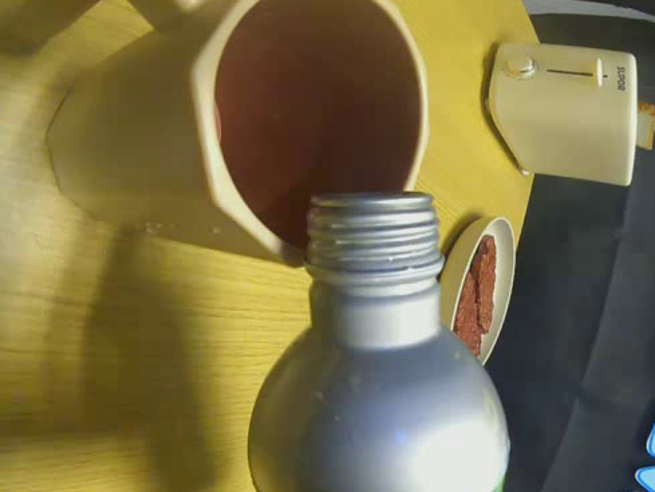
Operator: In this picture, how far from the camera is the spot at pixel x=531, y=140? Reply in plain English.
Robot: I'd estimate 486 millimetres.
Operator: Figure out whether the bottle located at x=377, y=436 or the spot at pixel x=481, y=232 is nearer the camera. Reply in plain English.
Robot: Should be the bottle located at x=377, y=436.
Operator: Is the spot at pixel x=502, y=284 nearer to the camera than the spot at pixel x=166, y=465, or the other way round? Reply in plain English.
Robot: Pretty sure it's the spot at pixel x=166, y=465.
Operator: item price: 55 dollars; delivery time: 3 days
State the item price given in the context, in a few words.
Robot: 55 dollars
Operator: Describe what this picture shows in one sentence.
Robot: An open silver bottle is held near the mouth of a large cream-colored container above a yellow wood-grain table, with a toaster and a dish of reddish-brown food nearby.
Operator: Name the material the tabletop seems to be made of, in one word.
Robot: Wood
